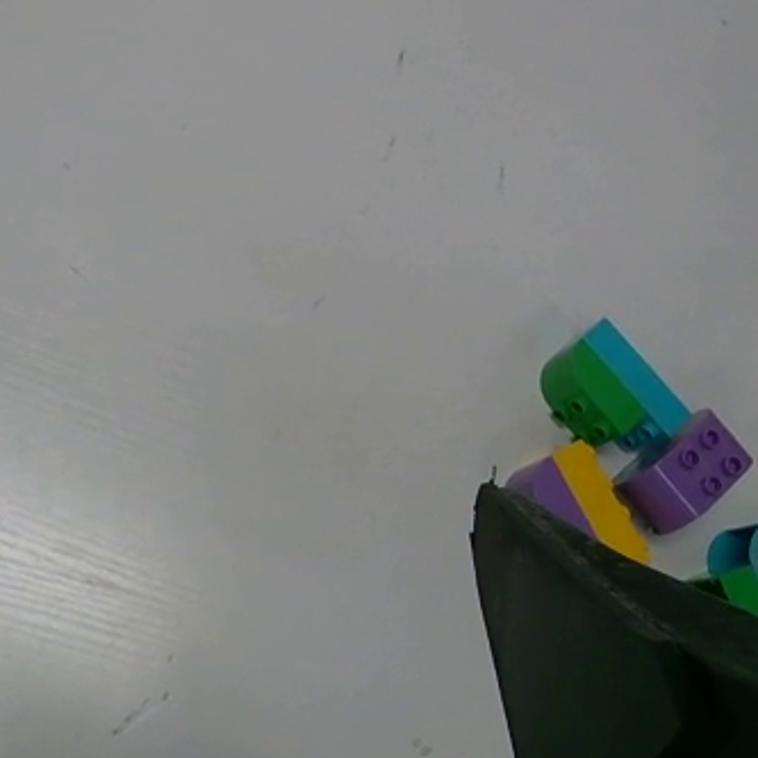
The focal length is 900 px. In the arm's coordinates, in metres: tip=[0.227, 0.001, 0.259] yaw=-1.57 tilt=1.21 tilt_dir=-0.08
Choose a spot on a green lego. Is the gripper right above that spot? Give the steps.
Green lego: at (588, 397)
Where the gripper would land: (126, 617)
Gap right in the image ~ 0.209 m
Gap up in the image ~ 0.105 m
Image right, in the arm's axes = (cos(yaw), sin(yaw)) = (cos(-1.57), sin(-1.57)) = (0.001, -1.000)
Image up, in the arm's axes = (-sin(yaw), cos(yaw)) = (1.000, 0.001)
Move = gap right * image right + gap up * image up = 0.209 * (0.001, -1.000) + 0.105 * (1.000, 0.001) = (0.105, -0.209) m
New position = tip + move = (0.227, 0.001) + (0.105, -0.209) = (0.332, -0.208) m
Distance to move = sqrt(0.105**2 + (-0.209)**2) = 0.234 m
Lined up (within 0.02 m)? 0.234 >= 0.02, so no
